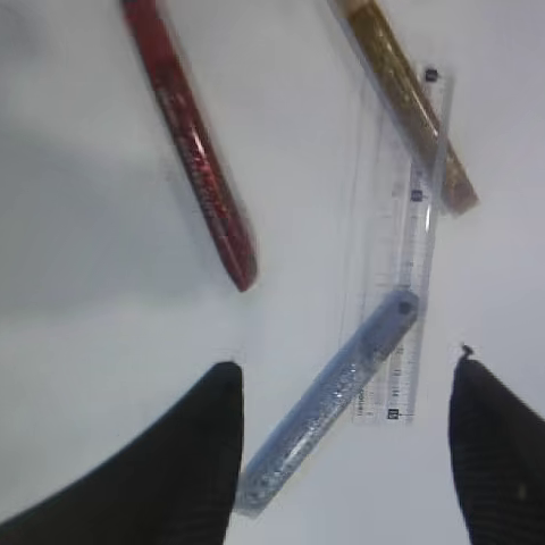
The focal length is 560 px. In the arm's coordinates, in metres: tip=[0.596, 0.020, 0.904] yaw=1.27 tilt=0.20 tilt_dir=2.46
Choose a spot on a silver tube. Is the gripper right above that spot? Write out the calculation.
Silver tube: at (327, 402)
Spot straight below the gripper: (322, 267)
Offset right in the picture: about 0.002 m
Offset up in the picture: about -0.062 m
Picture right, in the arm's axes = (cos(yaw), sin(yaw)) = (cos(1.27), sin(1.27)) = (0.296, 0.955)
Picture up, in the arm's axes = (-sin(yaw), cos(yaw)) = (-0.955, 0.296)
Move = offset right * picture right + offset up * picture up = 0.002 * (0.296, 0.955) + (-0.062) * (-0.955, 0.296) = (0.060, -0.016) m
Goal = tip + move = (0.596, 0.020) + (0.060, -0.016) = (0.656, 0.004) m
Length of the move = sqrt(0.060^2 + (-0.016)^2) = 0.062 m
Lined up (within 0.02 m)? 0.062 >= 0.02, so no
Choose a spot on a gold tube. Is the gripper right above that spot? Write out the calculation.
Gold tube: at (411, 95)
Spot straight below the gripper: (322, 267)
Offset right in the picture: about 0.036 m
Offset up in the picture: about 0.075 m
Picture right, in the arm's axes = (cos(yaw), sin(yaw)) = (cos(1.27), sin(1.27)) = (0.296, 0.955)
Picture up, in the arm's axes = (-sin(yaw), cos(yaw)) = (-0.955, 0.296)
Move = offset right * picture right + offset up * picture up = 0.036 * (0.296, 0.955) + 0.075 * (-0.955, 0.296) = (-0.061, 0.057) m
Goal = tip + move = (0.596, 0.020) + (-0.061, 0.057) = (0.535, 0.077) m
Length of the move = sqrt((-0.061)^2 + 0.057^2) = 0.083 m
Lined up (within 0.02 m)? 0.083 >= 0.02, so no
